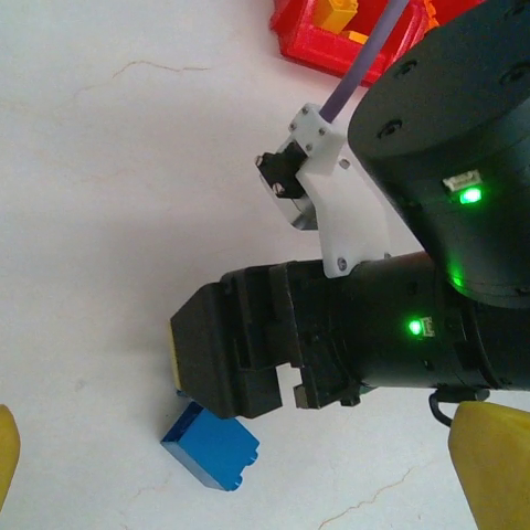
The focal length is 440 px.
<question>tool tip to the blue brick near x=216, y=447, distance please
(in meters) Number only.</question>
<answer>0.155</answer>
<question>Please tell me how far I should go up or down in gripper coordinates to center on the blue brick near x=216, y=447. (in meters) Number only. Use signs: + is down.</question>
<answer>0.119</answer>
